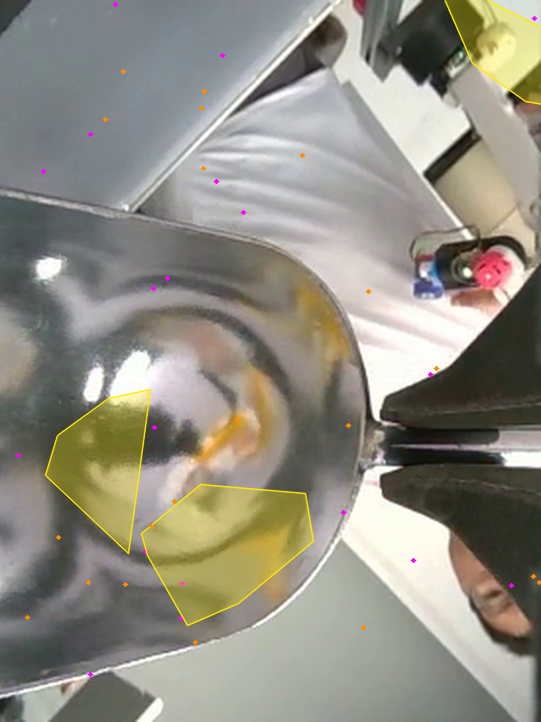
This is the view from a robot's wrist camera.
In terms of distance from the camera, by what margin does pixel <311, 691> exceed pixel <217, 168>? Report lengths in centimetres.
178.0
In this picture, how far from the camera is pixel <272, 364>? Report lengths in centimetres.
11.9
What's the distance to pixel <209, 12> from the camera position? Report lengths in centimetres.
52.7
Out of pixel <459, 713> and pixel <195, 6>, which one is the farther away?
pixel <459, 713>
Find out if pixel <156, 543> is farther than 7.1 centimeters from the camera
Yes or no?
yes
